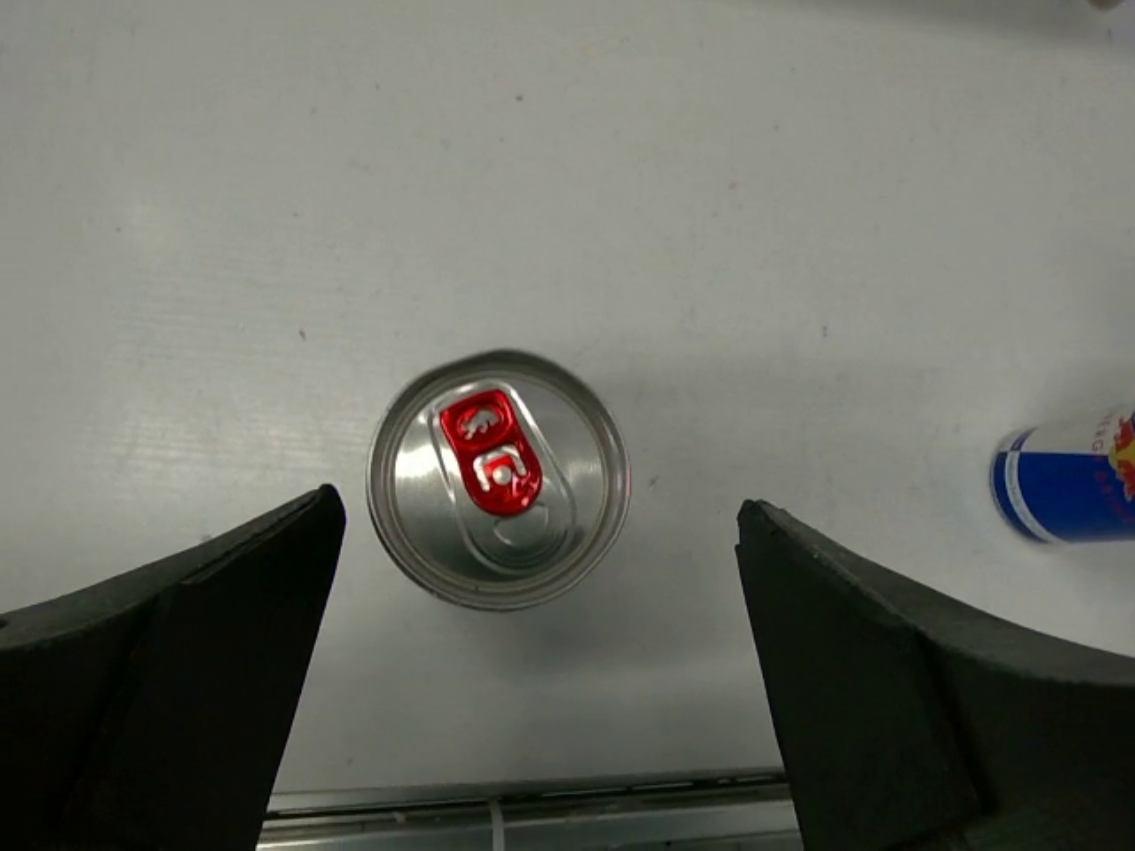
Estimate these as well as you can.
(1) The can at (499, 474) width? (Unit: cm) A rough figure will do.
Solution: 5 cm
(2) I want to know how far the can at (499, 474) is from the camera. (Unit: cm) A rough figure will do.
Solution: 13 cm
